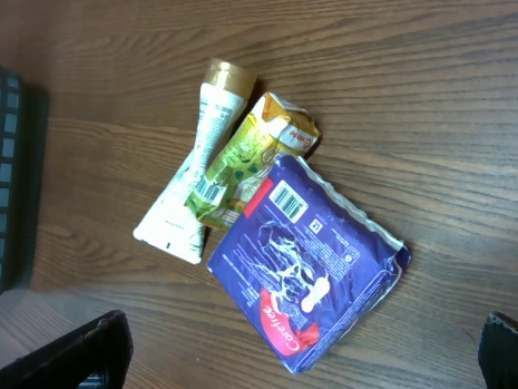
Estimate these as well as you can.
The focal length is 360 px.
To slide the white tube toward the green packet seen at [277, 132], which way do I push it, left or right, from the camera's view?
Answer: Right.
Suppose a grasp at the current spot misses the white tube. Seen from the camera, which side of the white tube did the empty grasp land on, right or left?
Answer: Right.
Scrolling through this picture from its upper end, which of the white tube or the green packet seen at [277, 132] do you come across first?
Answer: The green packet.
